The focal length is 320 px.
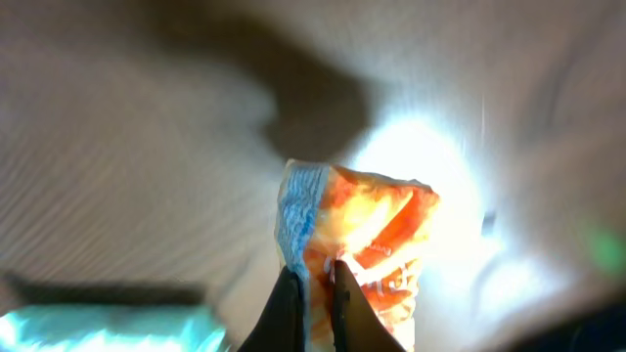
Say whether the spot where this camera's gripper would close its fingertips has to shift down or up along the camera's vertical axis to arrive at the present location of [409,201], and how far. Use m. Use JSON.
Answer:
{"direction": "up", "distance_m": 0.026}

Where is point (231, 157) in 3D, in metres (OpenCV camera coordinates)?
(-0.036, -0.008, 0.146)

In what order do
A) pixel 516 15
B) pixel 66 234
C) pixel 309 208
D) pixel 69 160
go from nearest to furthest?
pixel 309 208
pixel 516 15
pixel 69 160
pixel 66 234

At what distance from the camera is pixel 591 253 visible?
0.191 metres

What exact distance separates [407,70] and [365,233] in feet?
0.235

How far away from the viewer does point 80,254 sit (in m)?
0.173

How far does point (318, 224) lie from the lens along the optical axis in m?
0.089

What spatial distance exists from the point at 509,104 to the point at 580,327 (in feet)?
0.630

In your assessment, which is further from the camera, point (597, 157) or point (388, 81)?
point (597, 157)

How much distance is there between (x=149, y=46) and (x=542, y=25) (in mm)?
152

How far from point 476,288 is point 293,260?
170 millimetres

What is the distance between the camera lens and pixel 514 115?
142mm

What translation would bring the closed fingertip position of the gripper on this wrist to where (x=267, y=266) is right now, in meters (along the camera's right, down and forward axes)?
(-0.024, 0.018, 0.089)

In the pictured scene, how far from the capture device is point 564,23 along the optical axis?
0.122 m

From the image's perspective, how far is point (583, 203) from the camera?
17.1 cm

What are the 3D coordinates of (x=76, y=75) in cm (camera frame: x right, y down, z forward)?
(-9.2, -3.9, 12.4)

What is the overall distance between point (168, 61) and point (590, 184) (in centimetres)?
21.1

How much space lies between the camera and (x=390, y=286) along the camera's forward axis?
0.366ft

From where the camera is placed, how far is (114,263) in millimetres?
178

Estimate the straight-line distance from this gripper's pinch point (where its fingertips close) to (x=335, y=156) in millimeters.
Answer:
70

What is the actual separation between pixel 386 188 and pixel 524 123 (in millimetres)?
91

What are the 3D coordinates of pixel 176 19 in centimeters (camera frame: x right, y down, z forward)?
(-4.9, -5.7, 11.5)

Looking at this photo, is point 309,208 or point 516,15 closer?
point 309,208

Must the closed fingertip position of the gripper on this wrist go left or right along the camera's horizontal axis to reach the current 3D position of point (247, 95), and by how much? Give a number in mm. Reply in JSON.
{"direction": "left", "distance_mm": 26}

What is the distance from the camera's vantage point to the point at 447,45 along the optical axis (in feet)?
0.409

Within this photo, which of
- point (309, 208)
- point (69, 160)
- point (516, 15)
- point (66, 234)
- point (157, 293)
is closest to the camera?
point (309, 208)

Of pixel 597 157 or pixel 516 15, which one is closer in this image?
pixel 516 15
